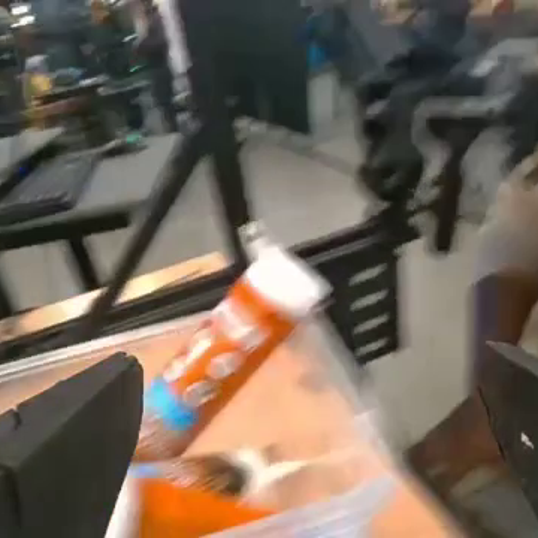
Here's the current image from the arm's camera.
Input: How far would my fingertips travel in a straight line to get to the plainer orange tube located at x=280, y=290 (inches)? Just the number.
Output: 6.9
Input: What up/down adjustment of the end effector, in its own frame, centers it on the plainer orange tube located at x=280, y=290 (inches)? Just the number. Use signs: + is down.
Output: 2.0
